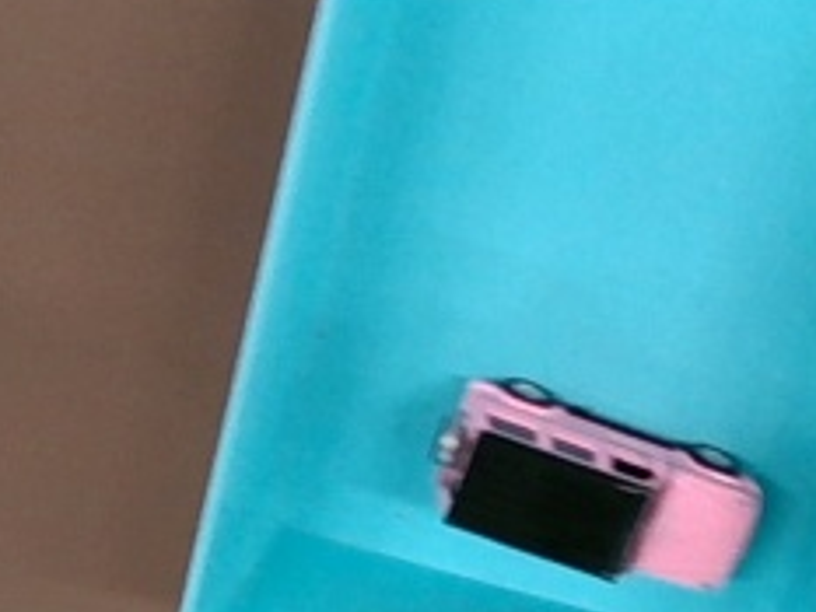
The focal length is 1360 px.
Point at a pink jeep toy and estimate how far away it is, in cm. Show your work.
Pixel: (544, 473)
Edges: (441, 436), (744, 544)
Apparent span = √((744 - 441)² + (544 - 436)²) = 322 px
Real span ≈ 12.5 cm
Distance from the camera = focal length · real span / apparent span = 1360 · 12.5 / 322 = 52.8 cm
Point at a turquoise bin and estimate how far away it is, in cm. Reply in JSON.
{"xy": [691, 131], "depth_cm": 51.2}
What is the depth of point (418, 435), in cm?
55.0
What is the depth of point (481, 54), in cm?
51.1
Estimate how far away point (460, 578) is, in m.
0.56
